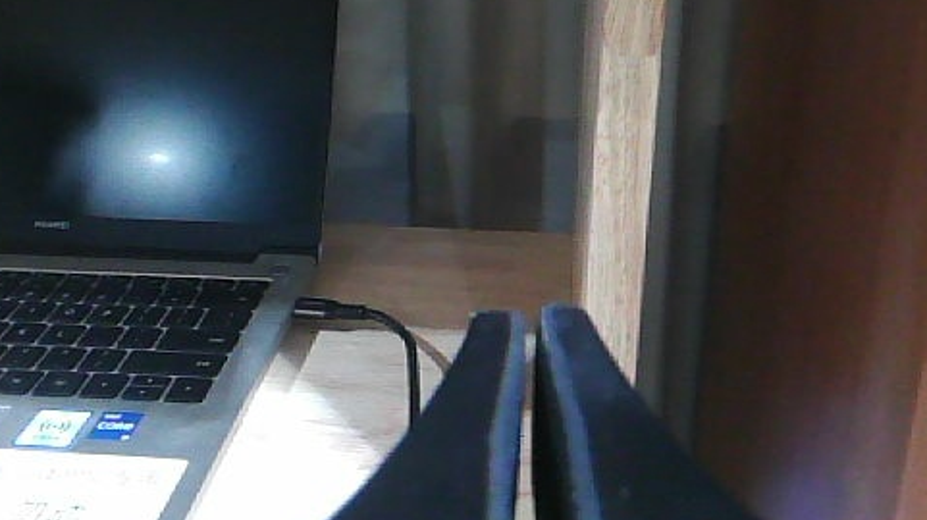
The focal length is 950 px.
The end effector points straight at the white label seen at (56, 503) after shifting 0.173 meters left and 0.184 meters down.
The forward distance from the fingertips along the approach axis to the white label seen at (56, 503) is 0.186 meters.
